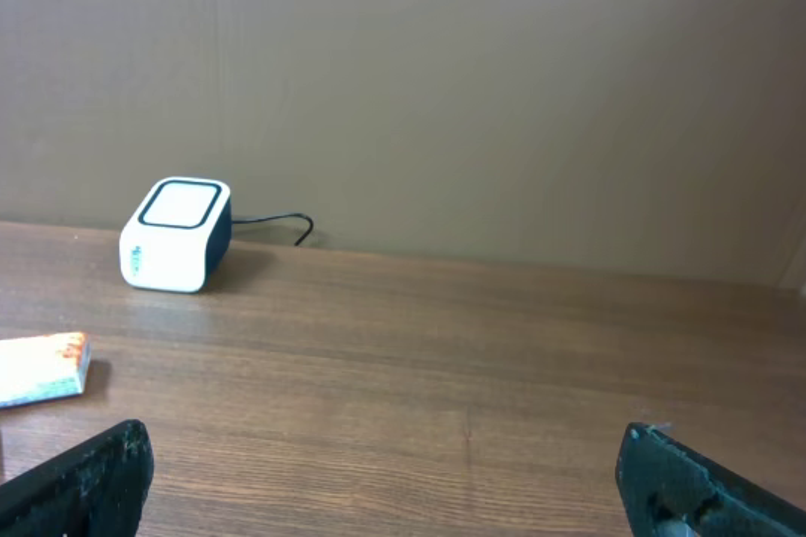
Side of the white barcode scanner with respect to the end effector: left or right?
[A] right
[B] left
[B] left
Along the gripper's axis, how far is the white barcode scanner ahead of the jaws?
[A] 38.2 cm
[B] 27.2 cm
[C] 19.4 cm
[A] 38.2 cm
